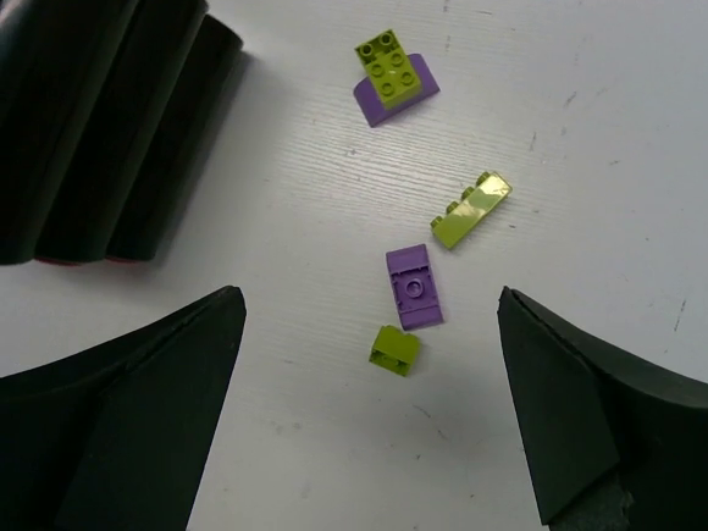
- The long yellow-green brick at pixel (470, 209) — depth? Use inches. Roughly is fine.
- about 14 in
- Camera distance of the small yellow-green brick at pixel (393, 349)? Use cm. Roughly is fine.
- about 35 cm
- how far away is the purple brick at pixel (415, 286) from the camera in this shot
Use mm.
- about 363 mm
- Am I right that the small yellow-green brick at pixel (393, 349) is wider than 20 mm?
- yes
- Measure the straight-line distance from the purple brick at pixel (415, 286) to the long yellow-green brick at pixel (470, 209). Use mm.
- about 71 mm
